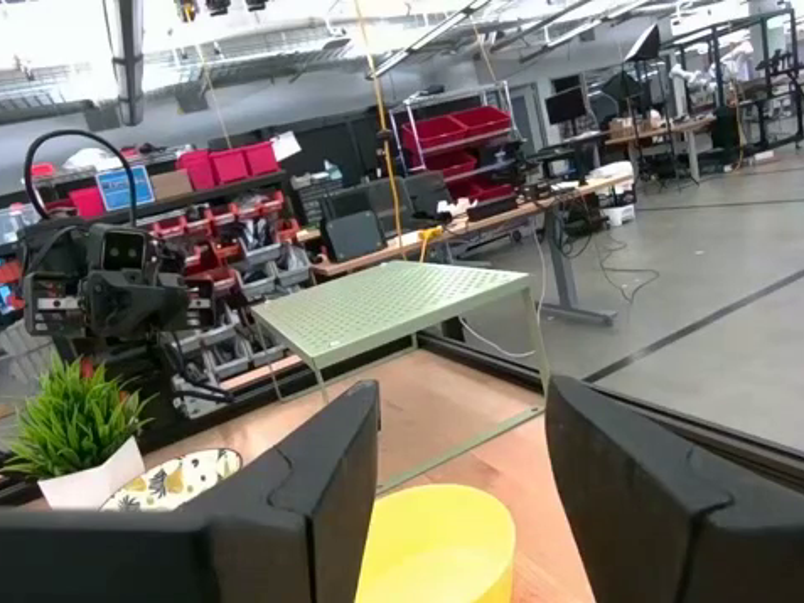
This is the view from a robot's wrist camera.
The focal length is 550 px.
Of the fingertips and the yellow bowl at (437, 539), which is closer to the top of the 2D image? The fingertips are nearer the top of the 2D image than the yellow bowl at (437, 539).
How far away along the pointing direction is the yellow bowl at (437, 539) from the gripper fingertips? The yellow bowl at (437, 539) is 19 centimeters ahead.
